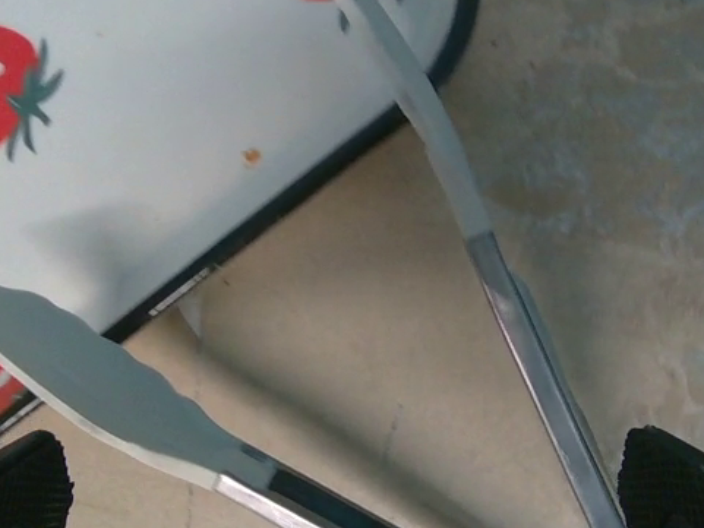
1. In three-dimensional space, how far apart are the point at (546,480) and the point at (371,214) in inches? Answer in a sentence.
It's about 3.7in.
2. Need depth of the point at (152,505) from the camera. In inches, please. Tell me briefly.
7.4in.
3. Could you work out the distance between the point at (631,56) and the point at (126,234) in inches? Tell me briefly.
~6.6in
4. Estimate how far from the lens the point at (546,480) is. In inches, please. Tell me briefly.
Somewhere near 6.6in.
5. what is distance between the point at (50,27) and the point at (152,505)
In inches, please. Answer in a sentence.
I get 6.8in.
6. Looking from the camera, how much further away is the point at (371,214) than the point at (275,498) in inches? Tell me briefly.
About 1.2in further away.
